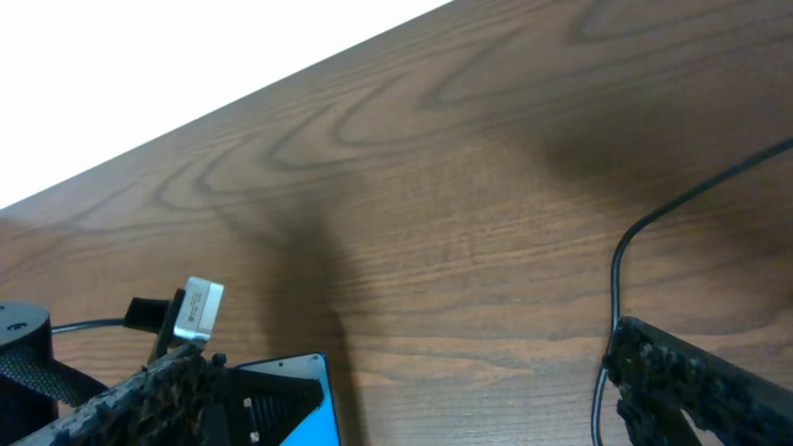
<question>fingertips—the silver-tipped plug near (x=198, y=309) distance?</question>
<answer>Around 210 millimetres.</answer>
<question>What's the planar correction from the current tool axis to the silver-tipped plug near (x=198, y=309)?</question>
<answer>Left 128 millimetres, down 90 millimetres.</answer>
